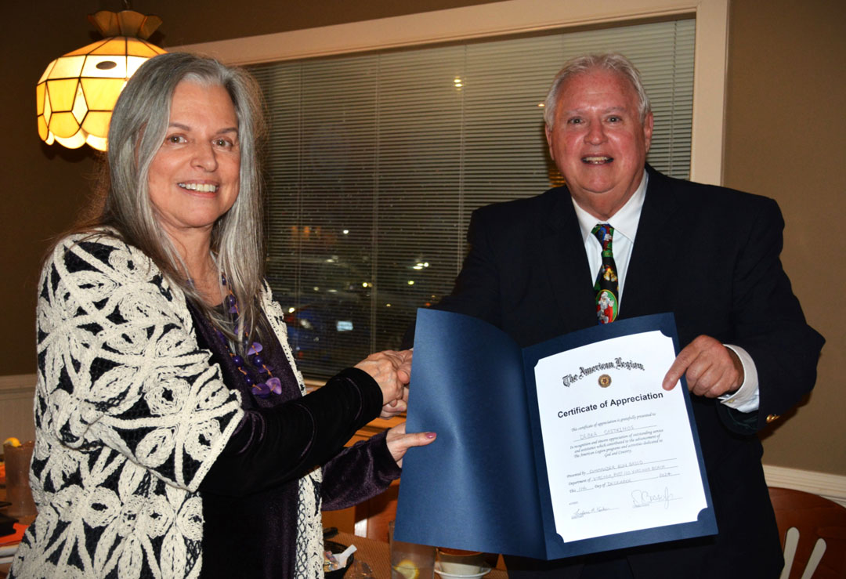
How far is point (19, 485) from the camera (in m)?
2.18
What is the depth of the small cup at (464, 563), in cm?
165.7
